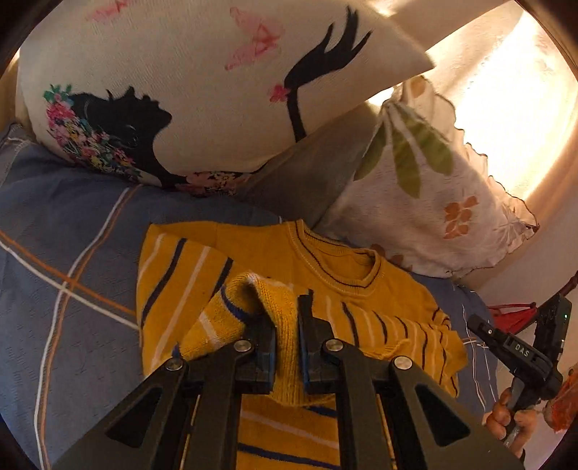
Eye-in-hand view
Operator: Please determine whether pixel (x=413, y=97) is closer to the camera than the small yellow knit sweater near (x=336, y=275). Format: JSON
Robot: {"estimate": true}
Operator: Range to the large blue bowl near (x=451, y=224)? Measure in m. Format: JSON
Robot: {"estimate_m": null}
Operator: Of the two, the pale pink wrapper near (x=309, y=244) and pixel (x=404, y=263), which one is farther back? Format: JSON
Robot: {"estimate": null}
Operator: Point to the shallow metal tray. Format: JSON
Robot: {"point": null}
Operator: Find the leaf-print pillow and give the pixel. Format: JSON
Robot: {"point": [433, 187]}
